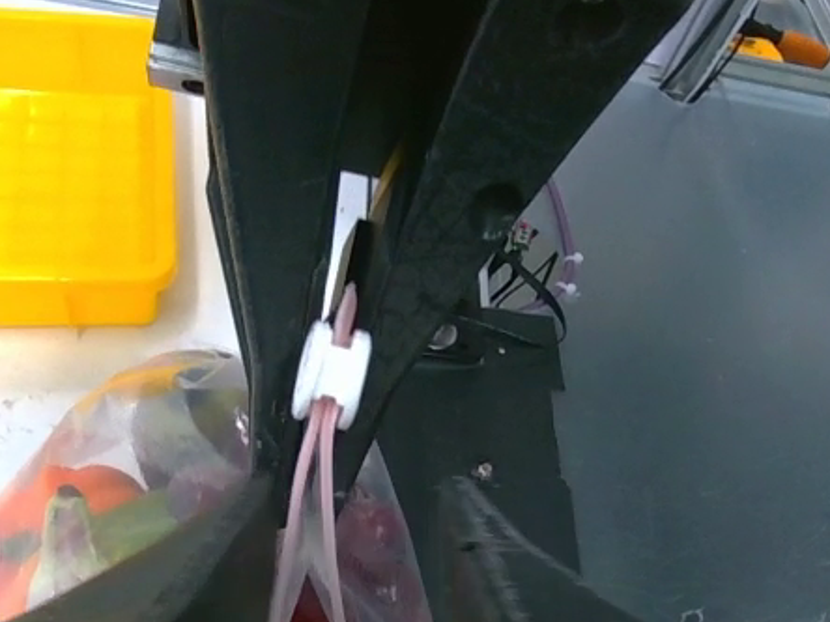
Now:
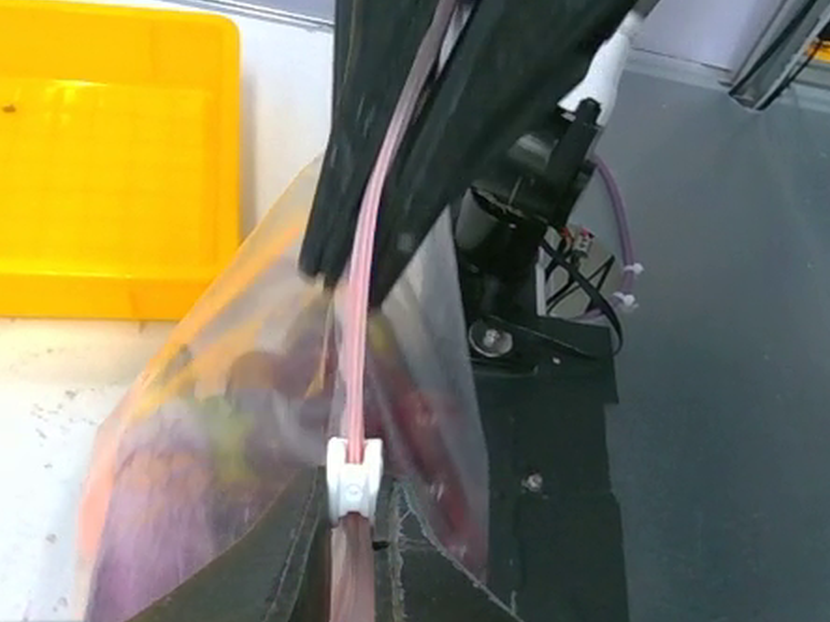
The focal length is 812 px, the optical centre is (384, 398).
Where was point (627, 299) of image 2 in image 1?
[569, 288]
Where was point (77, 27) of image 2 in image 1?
[3, 33]
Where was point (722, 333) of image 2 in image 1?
[663, 318]
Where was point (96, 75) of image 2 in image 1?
[25, 83]
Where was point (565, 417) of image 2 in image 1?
[512, 406]
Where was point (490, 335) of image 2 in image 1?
[436, 328]
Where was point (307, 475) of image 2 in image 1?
moved
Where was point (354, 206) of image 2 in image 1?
moved
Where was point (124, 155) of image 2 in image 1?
[56, 162]
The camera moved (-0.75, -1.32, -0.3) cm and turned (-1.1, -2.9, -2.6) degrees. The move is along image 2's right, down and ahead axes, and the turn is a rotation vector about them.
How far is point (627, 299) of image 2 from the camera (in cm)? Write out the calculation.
Same point in image 1: (569, 288)
Lens distortion: small
Corrected for the turn = (569, 288) rotated by (1.1, 2.9, 2.6) degrees = (619, 280)
Shift in y = 280 - 299 = -19 px
Pixels from centre = 280 - 398 = -118 px
Depth = (focal length × move down - pixels from centre × move ahead) / shift = (812 × (-1.32) - (-118) × (-0.3)) / (-19) = (-1071.84 - 35.4) / (-19) = -1107.24 / (-19) = 58.3 cm
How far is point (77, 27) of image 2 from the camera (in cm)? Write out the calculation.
Same point in image 1: (3, 33)
Lens distortion: small
Corrected for the turn = (3, 33) rotated by (1.1, 2.9, 2.6) degrees = (66, 6)
Shift in y = 6 - 27 = -21 px
Pixels from centre = 6 - 398 = -392 px
Depth = (focal length × move down - pixels from centre × move ahead) / shift = (812 × (-1.32) - (-392) × (-0.3)) / (-21) = (-1071.84 - 117.6) / (-21) = -1189.44 / (-21) = 56.6 cm
